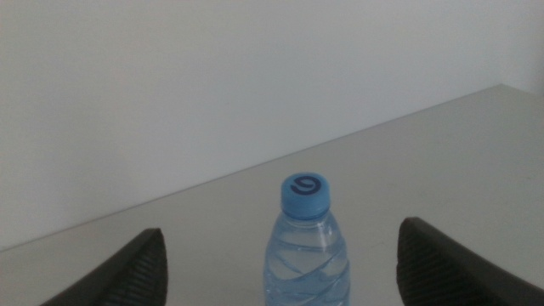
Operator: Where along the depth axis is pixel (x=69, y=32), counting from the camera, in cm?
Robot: 37.9 cm from the camera.
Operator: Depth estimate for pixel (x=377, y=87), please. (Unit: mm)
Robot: That's 594 mm.
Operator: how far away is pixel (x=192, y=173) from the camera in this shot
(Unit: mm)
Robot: That's 520 mm.
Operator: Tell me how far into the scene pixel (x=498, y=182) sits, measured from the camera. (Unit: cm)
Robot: I'd say 49.3 cm.
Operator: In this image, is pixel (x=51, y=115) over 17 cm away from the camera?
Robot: yes
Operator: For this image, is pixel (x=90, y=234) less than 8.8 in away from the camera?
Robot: no
